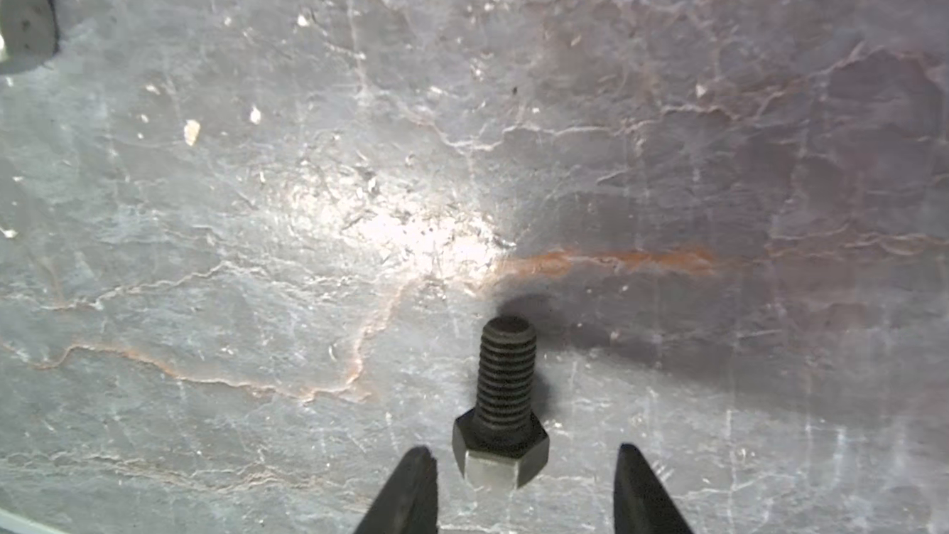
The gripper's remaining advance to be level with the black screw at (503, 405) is 2.0 cm.
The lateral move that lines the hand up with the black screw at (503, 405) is 0.4 cm to the left.
